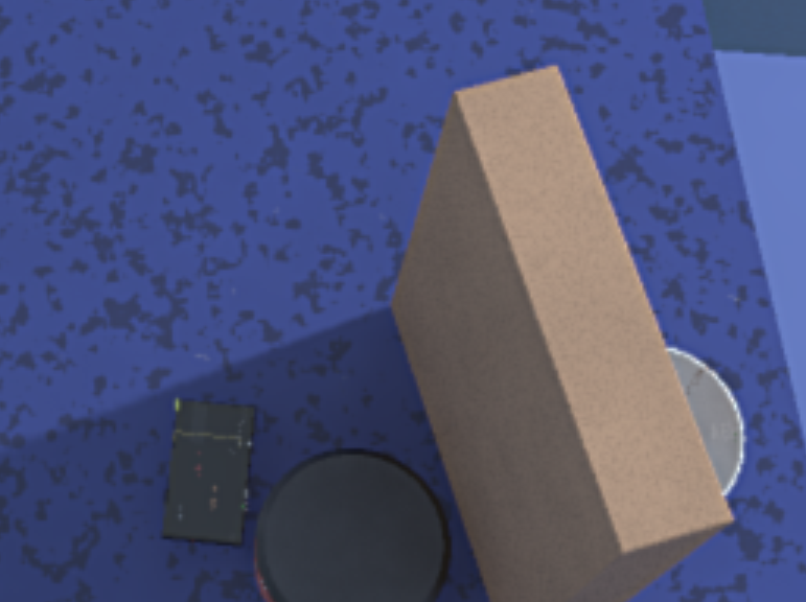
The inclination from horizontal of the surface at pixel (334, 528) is 0 deg.
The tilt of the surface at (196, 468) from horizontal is 0 deg.
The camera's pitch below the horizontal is 71 deg.
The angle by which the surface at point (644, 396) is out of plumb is 90 deg.
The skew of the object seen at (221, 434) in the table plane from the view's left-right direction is 86 deg.
